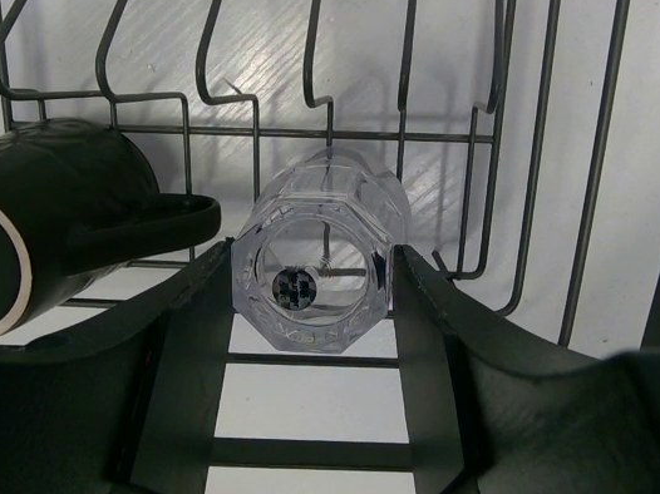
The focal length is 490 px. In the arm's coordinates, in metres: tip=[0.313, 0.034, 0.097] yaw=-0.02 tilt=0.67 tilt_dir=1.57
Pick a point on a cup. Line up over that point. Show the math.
Cup: pixel (48, 206)
Where the gripper would land: (315, 254)
Gap right in the picture ≈ -0.078 m
Gap up in the picture ≈ 0.014 m
Picture right, in the arm's axes = (cos(yaw), sin(yaw)) = (cos(-0.02), sin(-0.02)) = (1.000, -0.020)
Picture up, in the arm's axes = (-sin(yaw), cos(yaw)) = (0.020, 1.000)
Move = gap right × picture right + gap up × picture up = -0.078 × (1.000, -0.020) + 0.014 × (0.020, 1.000) = (-0.078, 0.016) m
Target = tip + move = (0.313, 0.034) + (-0.078, 0.016) = (0.235, 0.050) m
Length of the move = √((-0.078)² + 0.016²) = 0.080 m
Lined up to begin with (within 0.02 m)? 0.080 ≥ 0.02, so no
